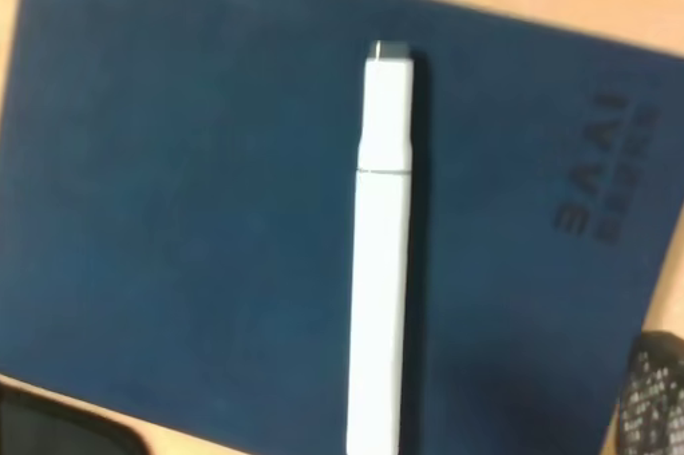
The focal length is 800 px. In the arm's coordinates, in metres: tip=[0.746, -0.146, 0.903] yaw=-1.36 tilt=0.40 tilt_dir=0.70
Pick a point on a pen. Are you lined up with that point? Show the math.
Pen: at (382, 270)
Where the gripper would land: (366, 284)
Error right in the image ≈ 0.005 m
Error up in the image ≈ 0.004 m
Image right, in the arm's axes = (cos(yaw), sin(yaw)) = (cos(-1.36), sin(-1.36)) = (0.209, -0.978)
Image up, in the arm's axes = (-sin(yaw), cos(yaw)) = (0.978, 0.209)
Move = error right × image right + error up × image up = 0.005 × (0.209, -0.978) + 0.004 × (0.978, 0.209) = (0.005, -0.004) m
New position = tip + move = (0.746, -0.146) + (0.005, -0.004) = (0.751, -0.150) m
Distance to move = √(0.005² + (-0.004)²) = 0.006 m
Lined up (within 0.02 m)? 0.006 < 0.02, so yes
